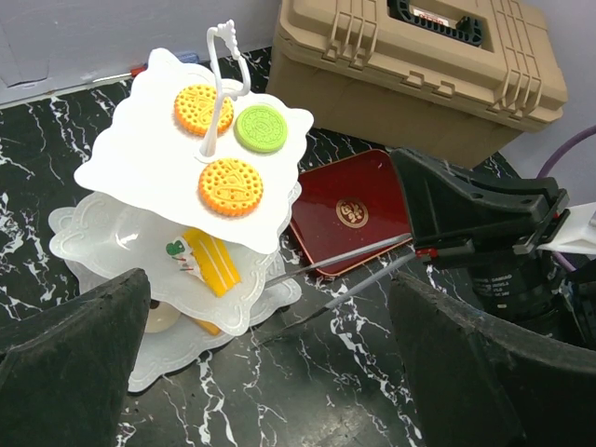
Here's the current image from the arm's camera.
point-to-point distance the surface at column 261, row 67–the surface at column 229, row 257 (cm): 46.8
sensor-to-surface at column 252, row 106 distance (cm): 33.9
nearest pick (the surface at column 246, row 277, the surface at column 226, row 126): surface at column 226, row 126
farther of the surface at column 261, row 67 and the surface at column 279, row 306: surface at column 261, row 67
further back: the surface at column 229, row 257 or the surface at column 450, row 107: surface at column 450, row 107
